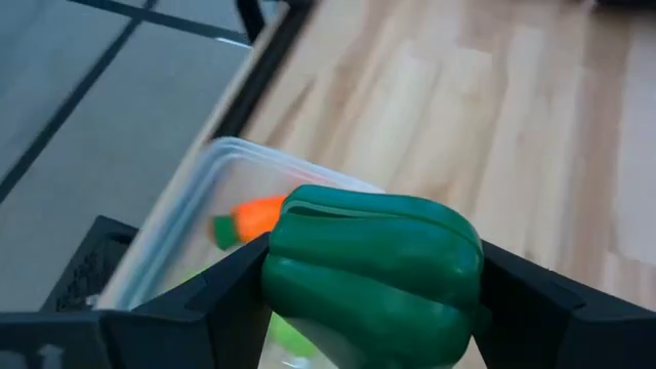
The distance from the camera to the carrot is 277 millimetres.
Aligning the TCP with the carrot requires a shift to the left.
Right now, the dark green toy pepper is 33 millimetres from the gripper tips.
